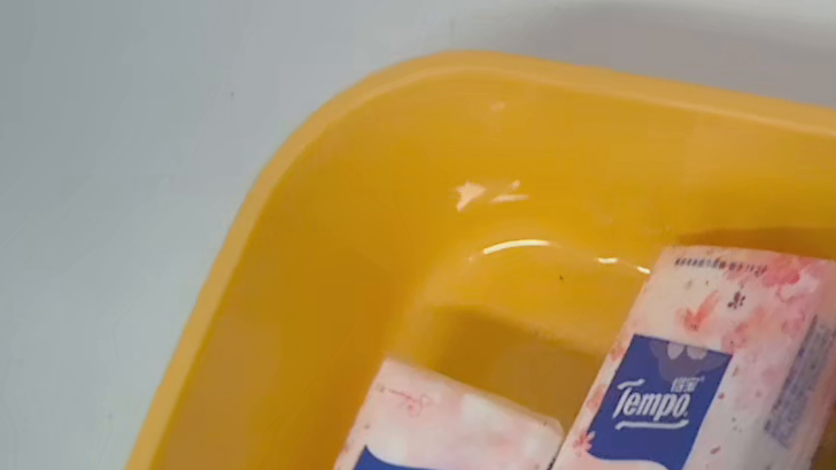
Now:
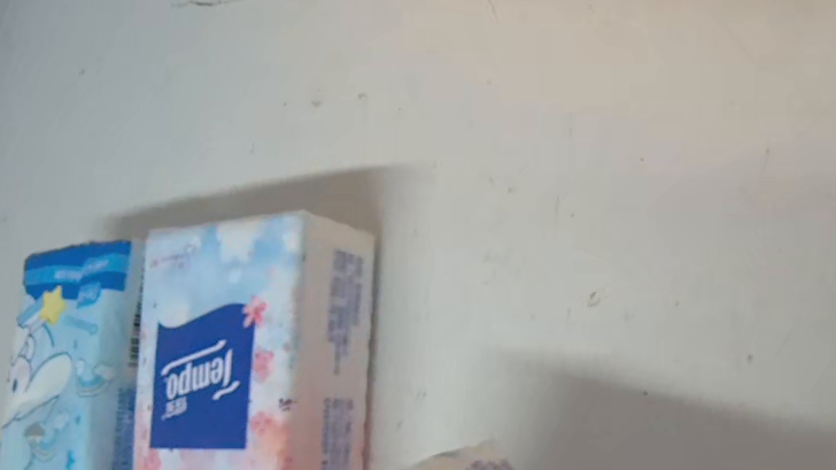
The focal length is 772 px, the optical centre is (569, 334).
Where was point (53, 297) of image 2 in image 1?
out of view
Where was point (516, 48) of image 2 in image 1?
out of view
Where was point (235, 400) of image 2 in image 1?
out of view
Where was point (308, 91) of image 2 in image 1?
out of view
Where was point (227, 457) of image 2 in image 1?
out of view
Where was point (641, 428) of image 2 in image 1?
out of view
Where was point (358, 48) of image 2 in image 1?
out of view
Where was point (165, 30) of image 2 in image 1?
out of view
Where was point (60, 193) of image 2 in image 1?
out of view
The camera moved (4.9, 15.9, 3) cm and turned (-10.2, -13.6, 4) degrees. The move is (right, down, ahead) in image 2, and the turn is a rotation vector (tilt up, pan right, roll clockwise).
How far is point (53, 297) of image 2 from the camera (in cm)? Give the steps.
Same point in image 1: out of view, so can't triangulate
Depth ≈ 19.2 cm
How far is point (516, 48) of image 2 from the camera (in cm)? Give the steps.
Same point in image 1: out of view, so can't triangulate
Depth ≈ 17.7 cm
